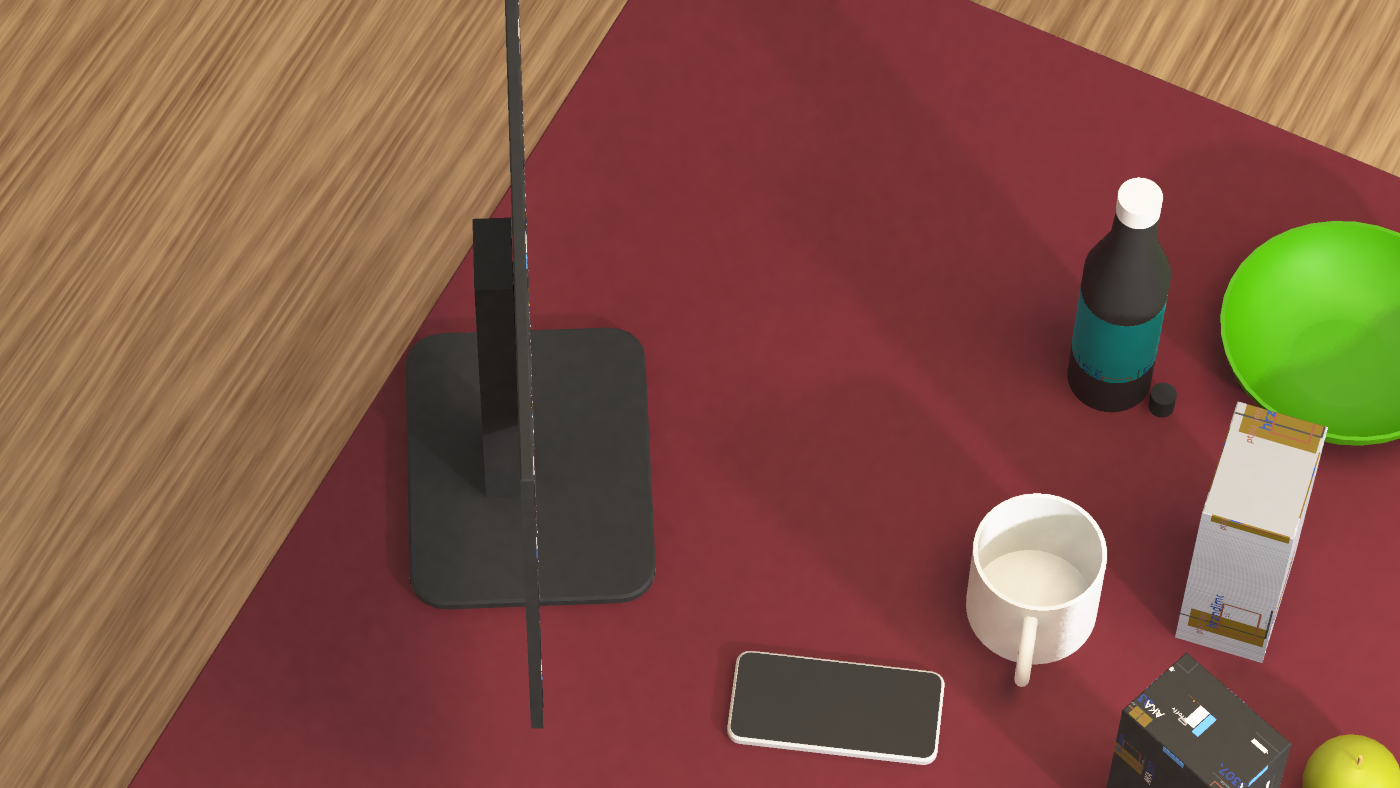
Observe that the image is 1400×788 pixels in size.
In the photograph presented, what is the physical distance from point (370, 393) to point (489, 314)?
1.116 m

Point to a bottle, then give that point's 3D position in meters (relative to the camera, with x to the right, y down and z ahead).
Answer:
(1121, 305), at (0.287, -0.060, 3.075)

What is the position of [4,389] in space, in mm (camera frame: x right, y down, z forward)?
(-622, -4, 4036)

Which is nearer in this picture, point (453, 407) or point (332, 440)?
point (453, 407)

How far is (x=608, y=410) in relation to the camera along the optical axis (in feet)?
10.427

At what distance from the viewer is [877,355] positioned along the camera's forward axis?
3216mm

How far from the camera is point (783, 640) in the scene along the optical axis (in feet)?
10.160

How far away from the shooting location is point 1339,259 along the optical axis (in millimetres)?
3235

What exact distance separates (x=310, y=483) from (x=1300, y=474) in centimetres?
126.2

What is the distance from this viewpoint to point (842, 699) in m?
3.065

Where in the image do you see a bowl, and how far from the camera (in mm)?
(1321, 328), 3228 mm

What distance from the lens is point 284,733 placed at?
305.5 centimetres

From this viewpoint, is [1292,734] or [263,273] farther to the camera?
[263,273]

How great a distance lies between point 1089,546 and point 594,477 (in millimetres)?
349

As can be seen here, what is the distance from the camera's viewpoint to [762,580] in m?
3.121

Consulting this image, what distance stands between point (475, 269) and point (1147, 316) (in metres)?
0.485

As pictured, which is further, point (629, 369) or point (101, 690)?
point (101, 690)

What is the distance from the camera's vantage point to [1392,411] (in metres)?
3.189

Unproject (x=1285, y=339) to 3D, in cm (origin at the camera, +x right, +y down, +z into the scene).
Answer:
(41.8, -3.9, 322.2)
